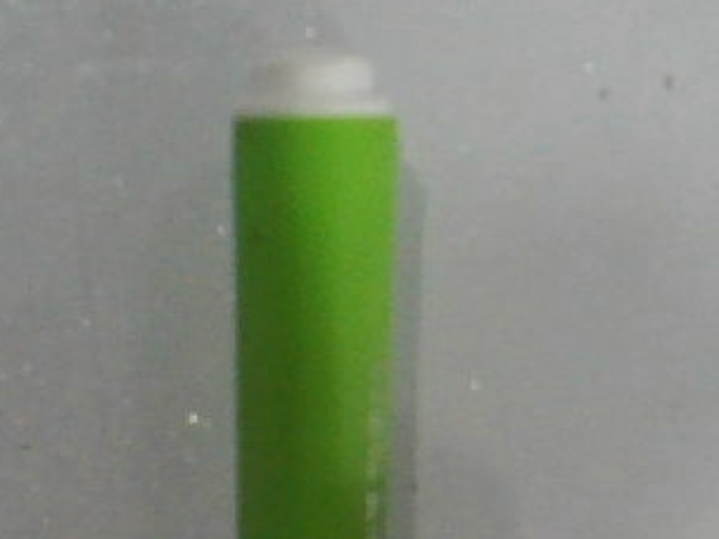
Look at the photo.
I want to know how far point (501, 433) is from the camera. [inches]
4.9 in
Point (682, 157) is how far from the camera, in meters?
0.124 m
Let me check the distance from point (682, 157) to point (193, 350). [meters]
0.053 m
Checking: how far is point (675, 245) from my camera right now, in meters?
0.124 m
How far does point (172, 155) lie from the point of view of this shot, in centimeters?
12.0 cm
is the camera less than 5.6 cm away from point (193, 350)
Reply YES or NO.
NO
